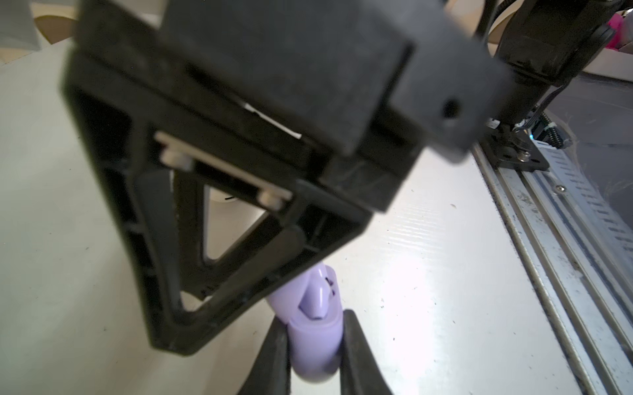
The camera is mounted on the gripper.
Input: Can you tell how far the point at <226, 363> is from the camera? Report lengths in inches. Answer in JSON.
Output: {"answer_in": 5.6}
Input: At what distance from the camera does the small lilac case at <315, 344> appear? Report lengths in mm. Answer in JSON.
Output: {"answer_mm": 72}
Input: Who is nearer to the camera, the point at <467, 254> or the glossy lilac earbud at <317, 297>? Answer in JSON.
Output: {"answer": "glossy lilac earbud at <317, 297>"}
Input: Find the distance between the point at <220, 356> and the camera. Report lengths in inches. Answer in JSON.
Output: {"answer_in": 5.6}
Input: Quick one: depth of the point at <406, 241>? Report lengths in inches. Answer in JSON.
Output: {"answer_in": 8.1}
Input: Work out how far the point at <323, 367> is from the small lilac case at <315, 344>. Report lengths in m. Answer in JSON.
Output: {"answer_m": 0.009}
